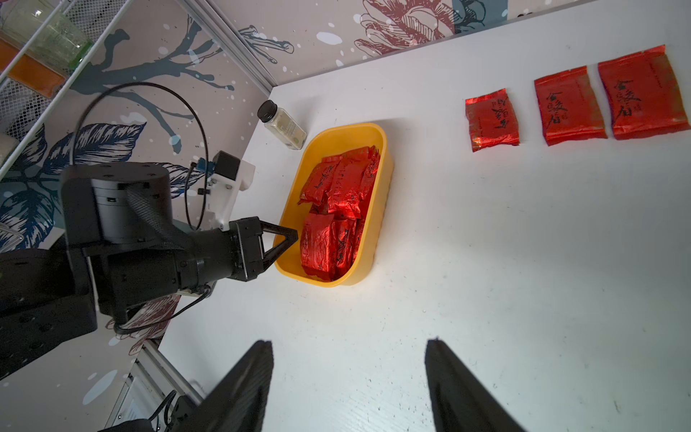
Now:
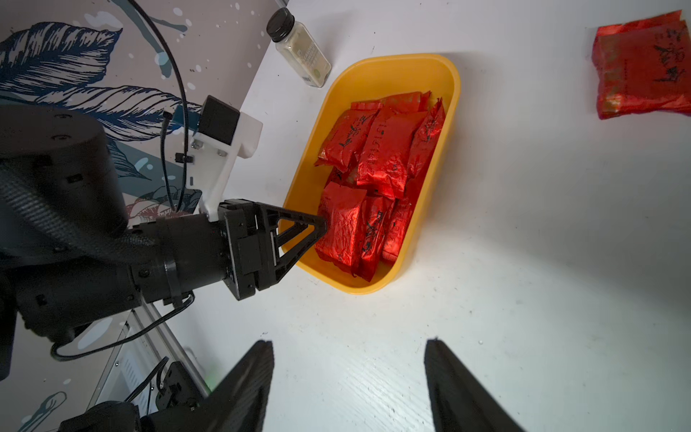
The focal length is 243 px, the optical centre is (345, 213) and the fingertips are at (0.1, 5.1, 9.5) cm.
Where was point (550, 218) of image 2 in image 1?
[456, 217]
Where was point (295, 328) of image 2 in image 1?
[290, 336]
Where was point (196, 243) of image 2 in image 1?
[215, 245]
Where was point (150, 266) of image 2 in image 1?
[187, 259]
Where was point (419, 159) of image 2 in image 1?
[365, 189]
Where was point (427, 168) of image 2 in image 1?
[370, 194]
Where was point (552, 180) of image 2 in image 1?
[454, 192]
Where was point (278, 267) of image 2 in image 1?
[264, 260]
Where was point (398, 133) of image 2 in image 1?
[353, 174]
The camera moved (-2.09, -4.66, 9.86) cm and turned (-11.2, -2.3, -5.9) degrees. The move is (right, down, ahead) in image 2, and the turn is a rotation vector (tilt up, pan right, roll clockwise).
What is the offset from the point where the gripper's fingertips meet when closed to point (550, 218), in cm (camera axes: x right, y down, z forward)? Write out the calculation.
Match in image 1: (456, 217)
Lens distortion: small
With the camera's turn undone = (456, 217) rotated by (11.2, 2.3, 5.9) degrees = (471, 181)
Shift in x = 471 − 550 = -79 px
Pixels from centre = 471 − 345 = 126 px
Depth = (focal length × move right − pixels from centre × move ahead) ÷ shift = (243 × (-2.09) − 126 × 9.86) ÷ (-79) = (-507.87 − 1242.36) ÷ (-79) = -1750.23 ÷ (-79) = 22.2 cm
Right of the camera = (x − centre x) × depth ÷ focal length = (550 − 345) × 22.2 ÷ 243 = 18.7 cm
Down from the camera = (y − centre y) × depth ÷ focal length = (218 − 213) × 22.2 ÷ 243 = 0.5 cm
Offset = (right, down, depth) − fingertips = (18.7, 0.5, 22.2) − (0.1, 5.1, 9.5) = (18.6, -4.6, 12.7) cm
Between the fingers? no
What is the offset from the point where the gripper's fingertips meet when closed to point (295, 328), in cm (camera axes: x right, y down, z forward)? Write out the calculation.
Match in image 1: (290, 336)
Lens distortion: small
With the camera's turn undone = (290, 336) rotated by (11.2, 2.3, 5.9) degrees = (295, 275)
Shift in y = 275 − 328 = -53 px
Pixels from centre = 275 − 213 = 62 px
Depth = (focal length × move down − pixels from centre × move ahead) ÷ shift = (243 × (-4.66) − 62 × 9.86) ÷ (-53) = (-1132.38 − 611.32) ÷ (-53) = -1743.7 ÷ (-53) = 32.9 cm
Right of the camera ≈ -6.9 cm
Down from the camera ≈ 14.5 cm
Offset = (right, down, depth) − fingertips = (-6.9, 14.5, 32.9) − (0.1, 5.1, 9.5) = (-7.0, 9.4, 23.4) cm
Between the fingers? no
